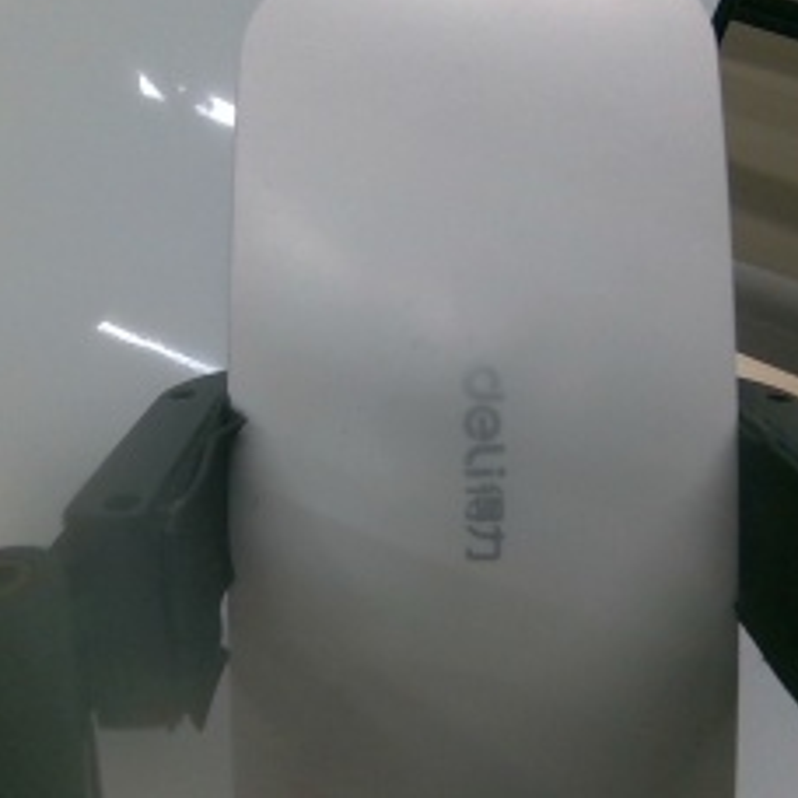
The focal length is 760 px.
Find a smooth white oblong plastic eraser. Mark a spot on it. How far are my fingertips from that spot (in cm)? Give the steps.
Where the fingertips would meet: at (461, 421), depth ≈ 11.2 cm
Smooth white oblong plastic eraser: at (481, 621), depth ≈ 8.5 cm
Ahead = object depth - fingertip depth = 8.5 - 11.2 = -2.7 cm
Right of the fingertips ≈ 0.0 cm
Down from the fingertips ≈ 2.1 cm
Distance = √(ahead² + right² + down²) = √((-2.7)² + 0.0² + 2.1²) = 3.4 cm
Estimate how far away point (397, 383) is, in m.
0.09
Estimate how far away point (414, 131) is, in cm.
9.0
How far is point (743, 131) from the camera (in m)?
1.35
